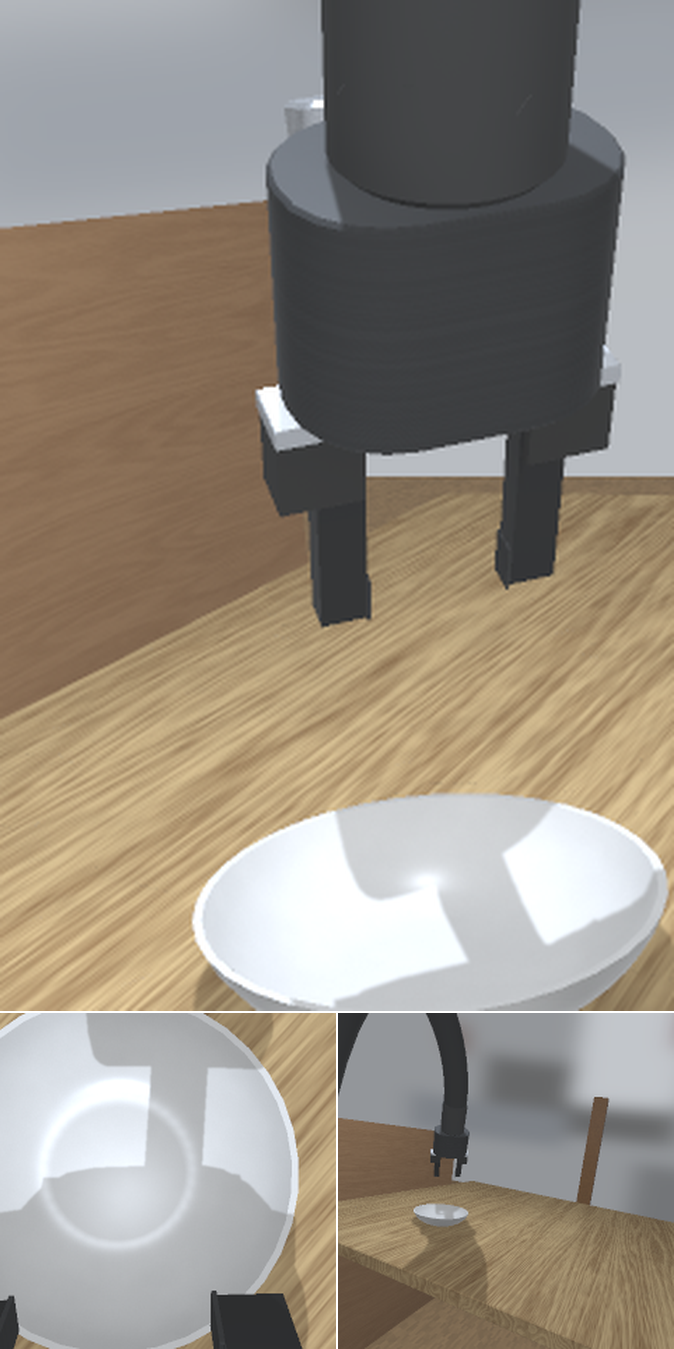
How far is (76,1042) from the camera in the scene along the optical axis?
24.8cm

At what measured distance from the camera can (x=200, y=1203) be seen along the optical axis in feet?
0.863

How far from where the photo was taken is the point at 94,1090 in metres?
0.261

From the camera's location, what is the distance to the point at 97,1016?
0.241 m
